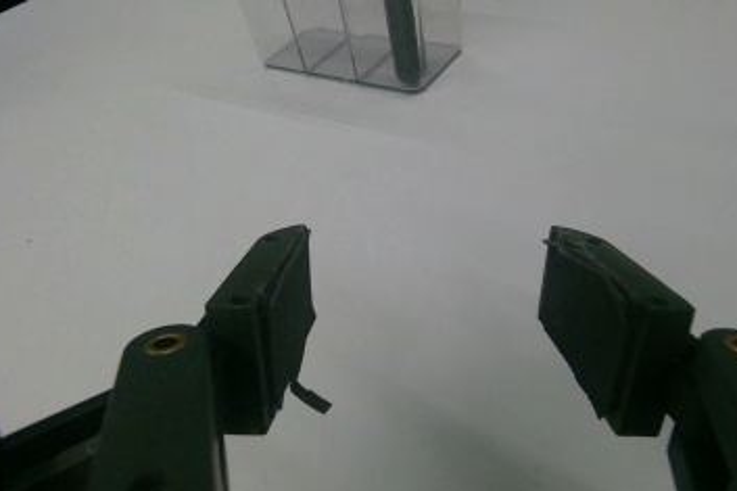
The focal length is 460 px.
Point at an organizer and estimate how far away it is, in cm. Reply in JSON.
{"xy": [368, 42], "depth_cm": 24.7}
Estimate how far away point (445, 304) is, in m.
0.165
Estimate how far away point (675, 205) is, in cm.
17.9
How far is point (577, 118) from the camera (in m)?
0.224
